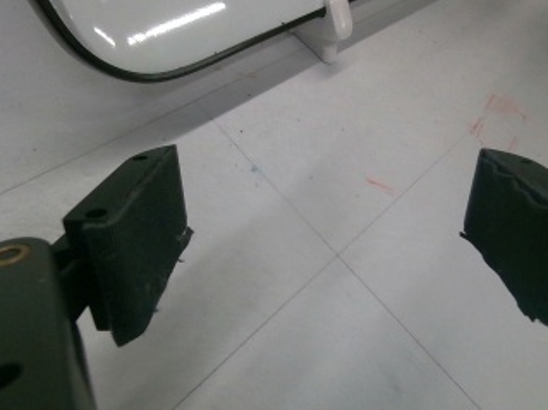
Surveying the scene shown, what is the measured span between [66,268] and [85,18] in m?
0.083

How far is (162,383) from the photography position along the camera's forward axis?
116mm

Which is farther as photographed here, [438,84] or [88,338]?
[438,84]

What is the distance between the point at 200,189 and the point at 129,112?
4.6cm

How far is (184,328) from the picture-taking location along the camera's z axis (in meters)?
0.124

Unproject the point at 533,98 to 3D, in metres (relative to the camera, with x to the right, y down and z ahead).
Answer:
(0.164, -0.067, 0.221)

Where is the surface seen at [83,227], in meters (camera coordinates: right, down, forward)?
(-0.034, 0.004, 0.069)

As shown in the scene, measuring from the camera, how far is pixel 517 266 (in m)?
0.079

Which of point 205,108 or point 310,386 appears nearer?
point 310,386

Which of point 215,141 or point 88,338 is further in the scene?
point 215,141

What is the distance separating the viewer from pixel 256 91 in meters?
0.177

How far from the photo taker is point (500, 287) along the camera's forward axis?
0.508 feet

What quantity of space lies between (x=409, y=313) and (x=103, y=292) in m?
0.112

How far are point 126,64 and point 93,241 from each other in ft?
0.262

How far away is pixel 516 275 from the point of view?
80 mm

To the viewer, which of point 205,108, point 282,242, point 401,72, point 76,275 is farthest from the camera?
point 401,72

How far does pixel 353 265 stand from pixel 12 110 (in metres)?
0.144

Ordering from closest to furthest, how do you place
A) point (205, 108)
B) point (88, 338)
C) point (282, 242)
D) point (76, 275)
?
point (76, 275) → point (88, 338) → point (282, 242) → point (205, 108)

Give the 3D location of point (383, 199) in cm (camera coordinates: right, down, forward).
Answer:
(4.9, -0.2, 16.3)

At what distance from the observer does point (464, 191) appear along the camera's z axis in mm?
175

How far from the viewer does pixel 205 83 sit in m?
0.173

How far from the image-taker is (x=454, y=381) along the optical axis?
13.2 centimetres
